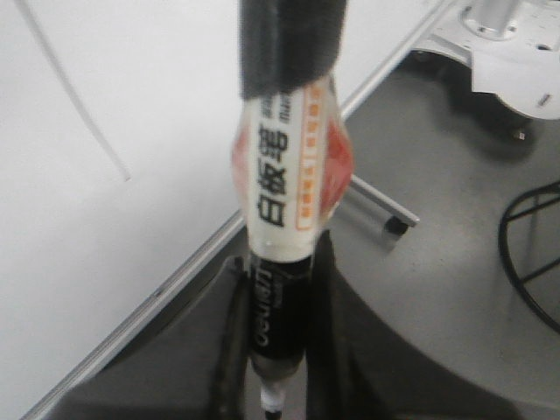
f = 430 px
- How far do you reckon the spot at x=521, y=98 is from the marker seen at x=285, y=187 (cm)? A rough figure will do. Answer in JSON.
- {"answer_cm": 150}
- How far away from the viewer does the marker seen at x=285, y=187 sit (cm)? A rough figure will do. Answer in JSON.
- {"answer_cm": 9}
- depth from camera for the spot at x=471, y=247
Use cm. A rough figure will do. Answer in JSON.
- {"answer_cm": 122}
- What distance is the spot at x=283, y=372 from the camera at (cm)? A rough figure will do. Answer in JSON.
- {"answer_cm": 11}
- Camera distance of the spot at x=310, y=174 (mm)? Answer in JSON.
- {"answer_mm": 86}
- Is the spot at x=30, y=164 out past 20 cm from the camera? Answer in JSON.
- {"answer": true}
